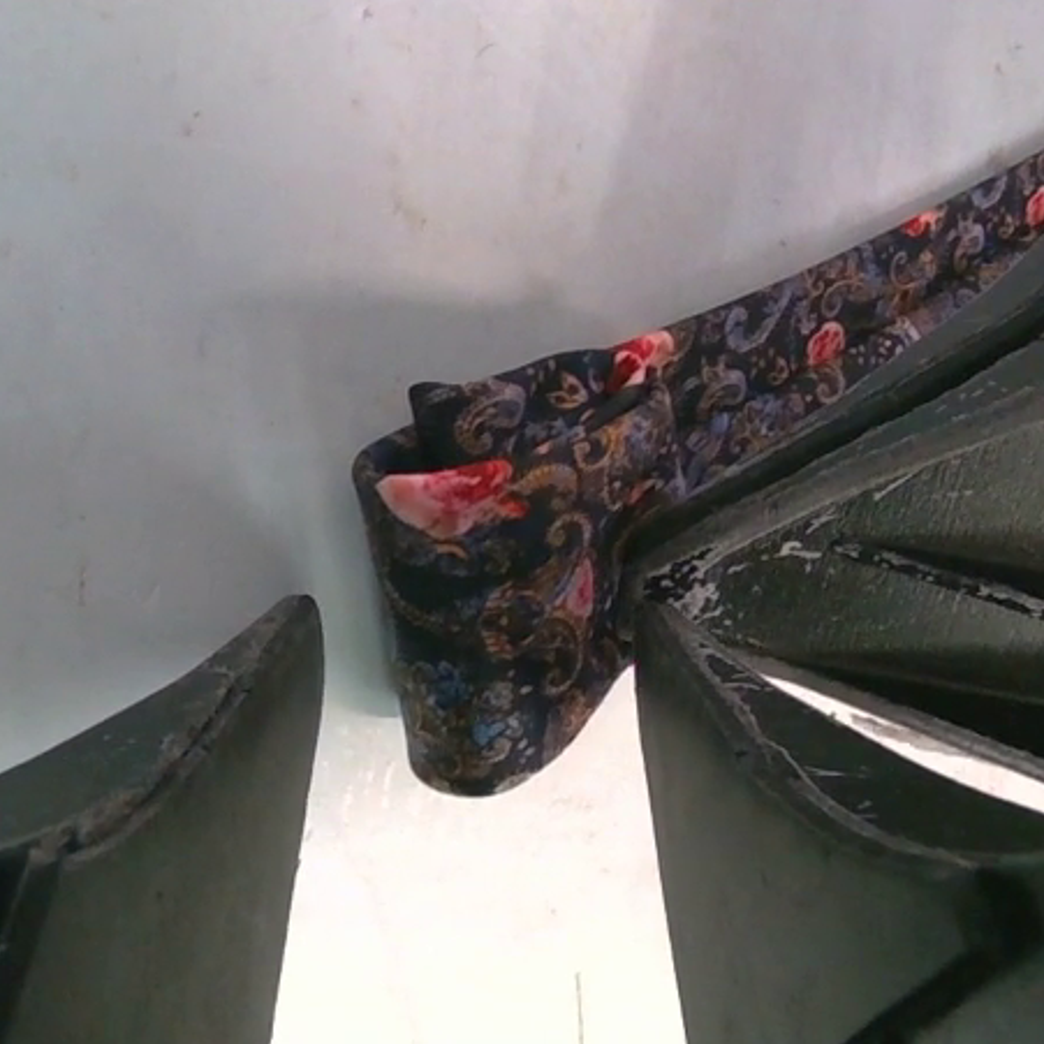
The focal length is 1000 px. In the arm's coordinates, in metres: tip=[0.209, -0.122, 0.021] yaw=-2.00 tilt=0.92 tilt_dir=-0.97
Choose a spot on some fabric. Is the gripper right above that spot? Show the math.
Fabric: pixel (545, 454)
Going straight down, the gripper lands at: (465, 622)
Error right in the picture ≈ 0.005 m
Error up in the picture ≈ 0.025 m
Picture right, in the arm's axes = (cos(yaw), sin(yaw)) = (cos(-2.00), sin(-2.00)) = (-0.416, -0.909)
Picture up, in the arm's axes = (-sin(yaw), cos(yaw)) = (0.909, -0.416)
Move = error right · picture right + error up · picture up = 0.005 · (-0.416, -0.909) + 0.025 · (0.909, -0.416) = (0.021, -0.015) m
Goal = tip + move = (0.209, -0.122) + (0.021, -0.015) = (0.230, -0.137) m
Length of the move = √(0.021² + (-0.015)²) = 0.026 m
Lined up (within 0.02 m)? 0.026 ≥ 0.02, so no
